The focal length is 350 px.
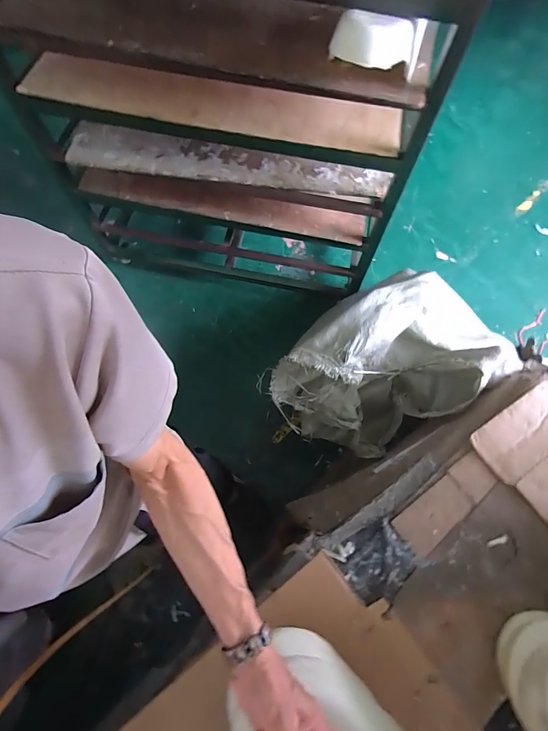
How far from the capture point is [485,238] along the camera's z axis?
199.3 cm

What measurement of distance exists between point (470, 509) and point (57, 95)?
4.963ft

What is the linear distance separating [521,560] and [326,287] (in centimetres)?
123.8

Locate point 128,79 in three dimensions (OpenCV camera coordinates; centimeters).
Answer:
(-40.0, -78.8, 97.3)

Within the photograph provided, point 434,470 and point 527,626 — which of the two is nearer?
point 527,626

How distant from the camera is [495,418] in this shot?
0.78 meters

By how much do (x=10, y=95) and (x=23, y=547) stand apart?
134.9 cm

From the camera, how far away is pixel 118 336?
223 mm

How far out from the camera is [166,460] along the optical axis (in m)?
0.39

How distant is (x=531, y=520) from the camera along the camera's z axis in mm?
691

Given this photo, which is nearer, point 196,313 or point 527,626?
point 527,626

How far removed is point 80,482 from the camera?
0.29 metres

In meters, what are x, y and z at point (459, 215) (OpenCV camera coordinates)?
(1.076, -0.873, 2.049)

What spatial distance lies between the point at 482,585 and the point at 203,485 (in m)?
0.59

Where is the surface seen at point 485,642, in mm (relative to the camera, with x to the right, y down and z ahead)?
(377, 495, 631)

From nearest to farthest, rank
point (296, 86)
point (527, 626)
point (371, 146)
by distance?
point (527, 626) → point (296, 86) → point (371, 146)

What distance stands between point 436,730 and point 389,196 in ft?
4.08

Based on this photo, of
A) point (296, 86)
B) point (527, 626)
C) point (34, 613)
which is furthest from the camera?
point (34, 613)

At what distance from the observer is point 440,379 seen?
1027 millimetres

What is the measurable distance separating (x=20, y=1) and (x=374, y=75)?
87.0 cm

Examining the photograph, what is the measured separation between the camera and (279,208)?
1.34 m

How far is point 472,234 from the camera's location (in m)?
2.01

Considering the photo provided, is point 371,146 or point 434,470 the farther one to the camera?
point 371,146
